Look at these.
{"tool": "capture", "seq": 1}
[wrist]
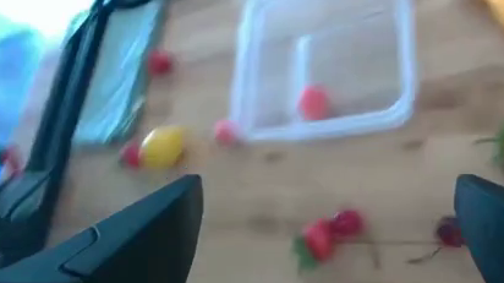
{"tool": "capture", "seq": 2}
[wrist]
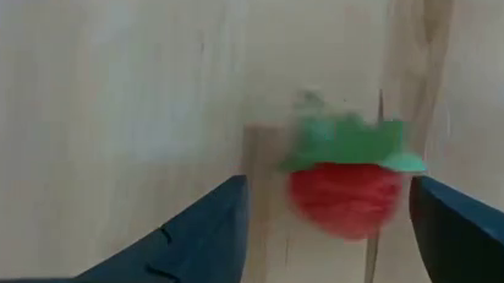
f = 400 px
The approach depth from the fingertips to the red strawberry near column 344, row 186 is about 9 mm.
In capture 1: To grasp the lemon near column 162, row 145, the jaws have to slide left.
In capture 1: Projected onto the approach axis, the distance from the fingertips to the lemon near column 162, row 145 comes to 327 mm.
